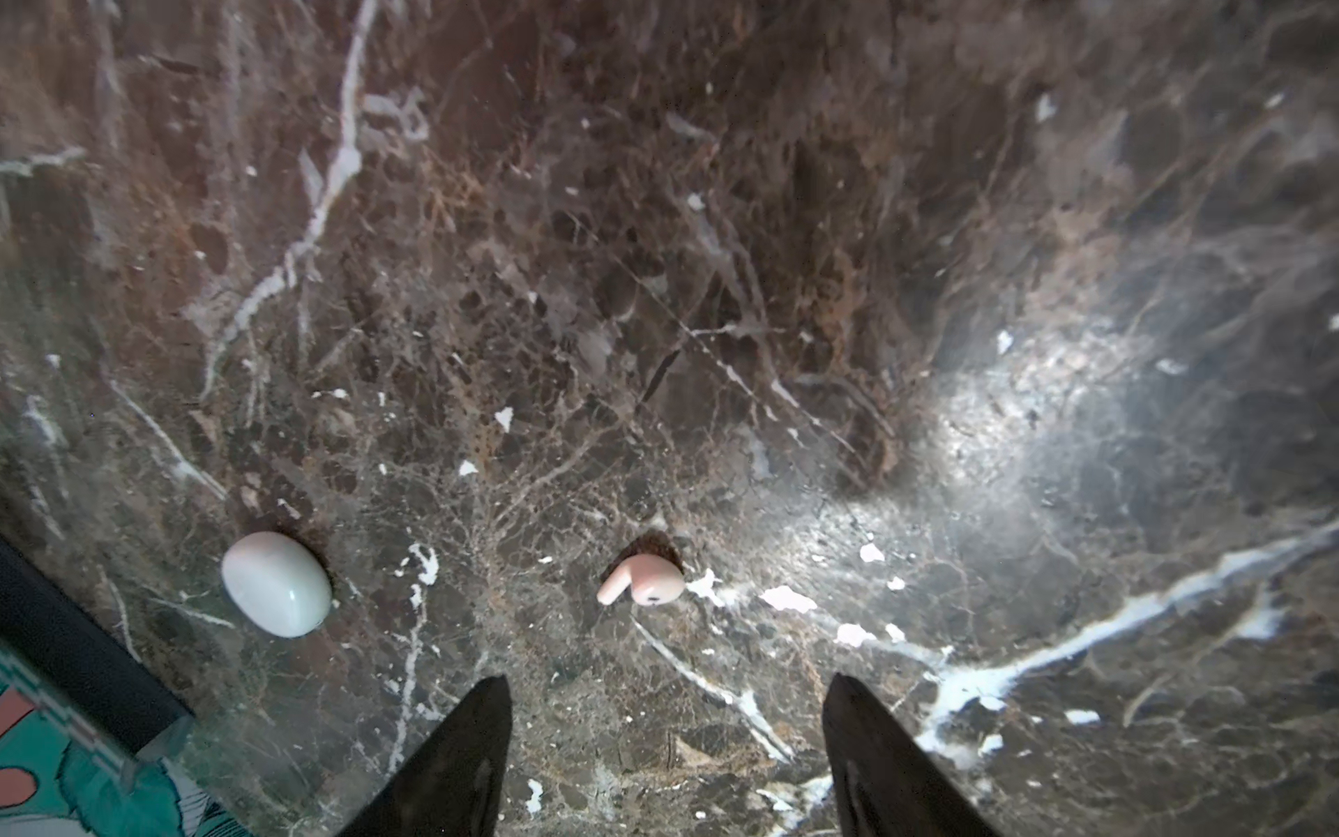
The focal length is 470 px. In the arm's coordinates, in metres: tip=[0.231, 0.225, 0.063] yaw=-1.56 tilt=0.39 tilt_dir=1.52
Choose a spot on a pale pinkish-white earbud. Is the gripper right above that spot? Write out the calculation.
Pale pinkish-white earbud: pixel (648, 573)
Going straight down, the gripper lands at: (725, 543)
Error right in the picture: about -0.022 m
Error up in the picture: about -0.014 m
Picture right, in the arm's axes = (cos(yaw), sin(yaw)) = (cos(-1.56), sin(-1.56)) = (0.011, -1.000)
Picture up, in the arm's axes = (-sin(yaw), cos(yaw)) = (1.000, 0.011)
Move = error right * picture right + error up * picture up = -0.022 * (0.011, -1.000) + (-0.014) * (1.000, 0.011) = (-0.014, 0.022) m
Target = tip + move = (0.231, 0.225) + (-0.014, 0.022) = (0.217, 0.247) m
Length of the move = sqrt((-0.014)^2 + 0.022^2) = 0.026 m
Lined up (within 0.02 m)? 0.026 >= 0.02, so no
